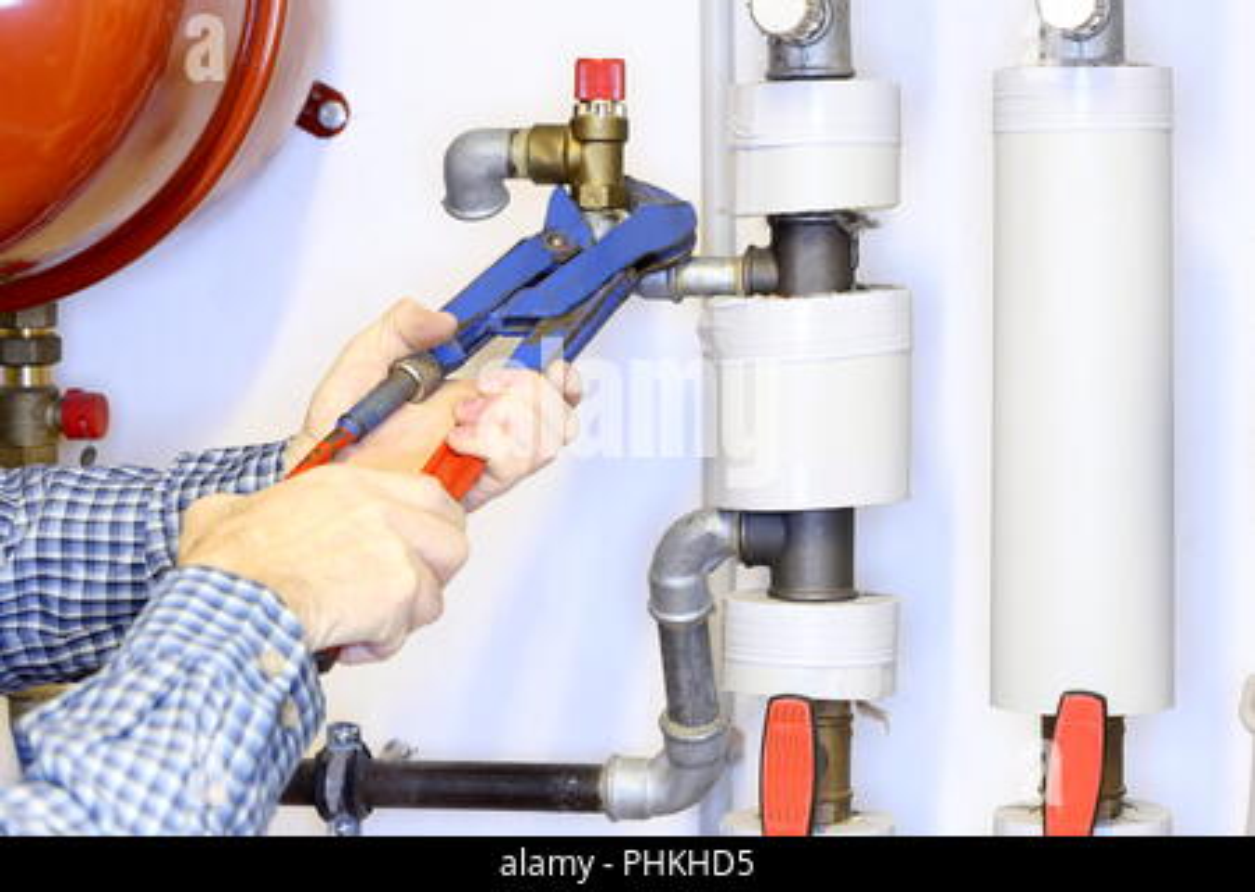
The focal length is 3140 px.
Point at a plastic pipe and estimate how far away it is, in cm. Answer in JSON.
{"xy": [1083, 388], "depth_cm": 164.5}
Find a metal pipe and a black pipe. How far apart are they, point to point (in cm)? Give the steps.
Metal pipe: pixel (623, 773), depth: about 174.7 cm
Black pipe: pixel (464, 787), depth: about 176.1 cm
Gap across the image: about 9.0 cm
Depth gap = 176.1 - 174.7 = 1.4 cm
Distance = sqrt(gap across the image^2 + depth gap^2) = sqrt(9.0^2 + 1.4^2) = 9.1 cm
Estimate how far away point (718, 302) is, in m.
1.677
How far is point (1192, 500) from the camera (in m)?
1.739
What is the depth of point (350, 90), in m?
1.832
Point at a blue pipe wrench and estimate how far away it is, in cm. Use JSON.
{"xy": [567, 280], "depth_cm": 159.9}
